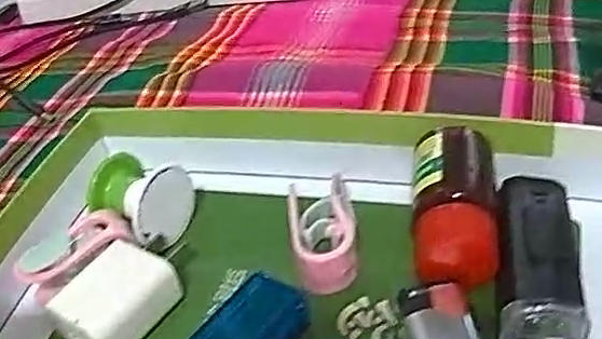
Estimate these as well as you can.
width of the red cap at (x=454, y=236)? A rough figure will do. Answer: 0.03 m.
